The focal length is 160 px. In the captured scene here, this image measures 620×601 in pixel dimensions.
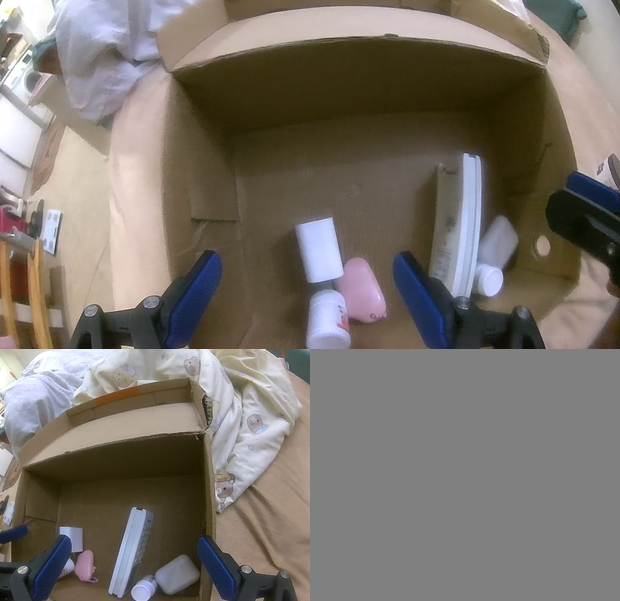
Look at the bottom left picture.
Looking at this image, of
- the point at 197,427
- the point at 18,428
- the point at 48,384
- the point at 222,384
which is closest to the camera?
the point at 197,427

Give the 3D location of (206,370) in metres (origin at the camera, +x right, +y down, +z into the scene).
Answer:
(0.105, -0.204, 0.240)

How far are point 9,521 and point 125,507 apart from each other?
163.4cm

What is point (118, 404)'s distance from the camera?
0.295 m

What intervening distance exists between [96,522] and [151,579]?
5.11 inches

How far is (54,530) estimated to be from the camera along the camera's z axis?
24.8cm

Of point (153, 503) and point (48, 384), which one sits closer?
point (153, 503)

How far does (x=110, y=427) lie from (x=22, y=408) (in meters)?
0.410

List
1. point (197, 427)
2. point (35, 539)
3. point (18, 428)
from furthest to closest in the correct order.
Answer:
point (18, 428)
point (35, 539)
point (197, 427)

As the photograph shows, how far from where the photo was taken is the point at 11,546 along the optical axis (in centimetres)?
14.7

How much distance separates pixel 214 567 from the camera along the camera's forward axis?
0.077 m

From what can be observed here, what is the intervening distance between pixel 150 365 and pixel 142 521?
32.5 cm

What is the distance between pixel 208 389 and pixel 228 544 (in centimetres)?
24.6

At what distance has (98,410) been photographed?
1.002 feet

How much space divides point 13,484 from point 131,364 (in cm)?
207.8

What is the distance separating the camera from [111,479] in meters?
0.254

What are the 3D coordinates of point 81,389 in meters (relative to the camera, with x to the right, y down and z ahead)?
(-0.181, -0.231, 0.334)

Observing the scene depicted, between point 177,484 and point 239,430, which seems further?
point 239,430

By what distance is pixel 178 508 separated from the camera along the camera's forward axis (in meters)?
0.213

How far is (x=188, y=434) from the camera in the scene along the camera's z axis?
0.443 ft

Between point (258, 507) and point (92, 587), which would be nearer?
point (92, 587)

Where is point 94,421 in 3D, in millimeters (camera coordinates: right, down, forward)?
(-124, -117, 301)

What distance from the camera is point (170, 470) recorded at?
212mm
